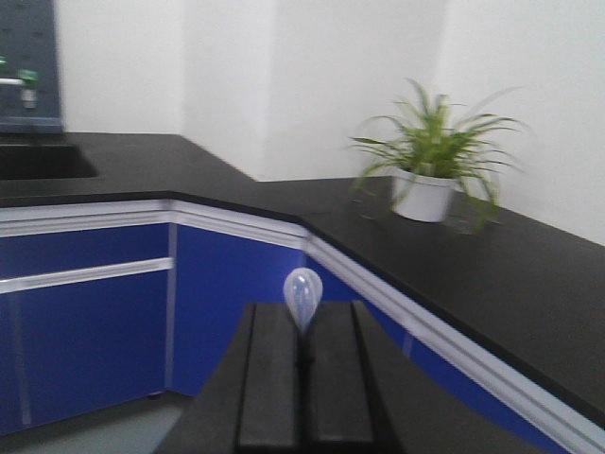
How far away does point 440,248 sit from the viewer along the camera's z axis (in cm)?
108.3

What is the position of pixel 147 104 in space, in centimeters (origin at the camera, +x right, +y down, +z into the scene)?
(-60.3, -42.4, 183.5)

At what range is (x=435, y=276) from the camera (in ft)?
3.09

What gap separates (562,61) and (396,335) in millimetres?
931

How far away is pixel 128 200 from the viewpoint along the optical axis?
1193 millimetres

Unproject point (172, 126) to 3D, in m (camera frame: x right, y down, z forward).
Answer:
(-0.529, -0.353, 1.911)

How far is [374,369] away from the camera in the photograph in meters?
0.09

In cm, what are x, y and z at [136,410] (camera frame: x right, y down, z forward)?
(-49.7, 59.6, 141.6)

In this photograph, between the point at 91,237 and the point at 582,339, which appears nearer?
the point at 582,339

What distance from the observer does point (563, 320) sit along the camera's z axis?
2.736ft

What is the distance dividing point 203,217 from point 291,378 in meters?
1.19

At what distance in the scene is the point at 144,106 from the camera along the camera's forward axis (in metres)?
1.83

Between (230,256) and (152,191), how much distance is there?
26.4 centimetres

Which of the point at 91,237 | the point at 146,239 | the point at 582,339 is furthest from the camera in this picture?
the point at 146,239

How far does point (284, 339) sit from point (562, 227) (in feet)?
4.77

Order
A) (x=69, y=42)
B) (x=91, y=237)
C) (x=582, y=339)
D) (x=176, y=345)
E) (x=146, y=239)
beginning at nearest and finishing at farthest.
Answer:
1. (x=582, y=339)
2. (x=91, y=237)
3. (x=146, y=239)
4. (x=176, y=345)
5. (x=69, y=42)

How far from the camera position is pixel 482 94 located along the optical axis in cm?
152.0

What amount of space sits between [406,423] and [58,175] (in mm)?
1675

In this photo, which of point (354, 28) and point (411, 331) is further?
point (354, 28)

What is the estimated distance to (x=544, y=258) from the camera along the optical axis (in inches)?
43.28

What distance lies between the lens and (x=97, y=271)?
1.21 metres

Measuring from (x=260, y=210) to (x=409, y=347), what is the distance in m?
0.50

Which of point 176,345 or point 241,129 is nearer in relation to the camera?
point 176,345
